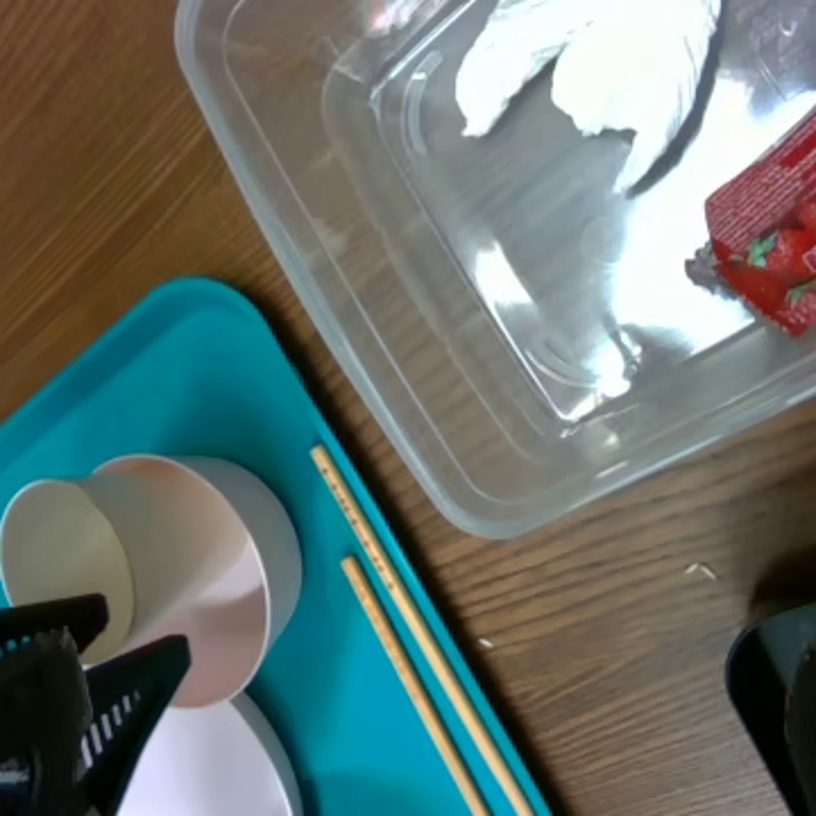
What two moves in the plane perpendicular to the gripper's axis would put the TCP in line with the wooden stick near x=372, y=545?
To line the gripper up with the wooden stick near x=372, y=545 in its own frame, it should move 1.1 inches to the left and 4.9 inches down.
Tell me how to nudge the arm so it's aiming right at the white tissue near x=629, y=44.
Correction is 2.5 inches to the right and 3.1 inches up.
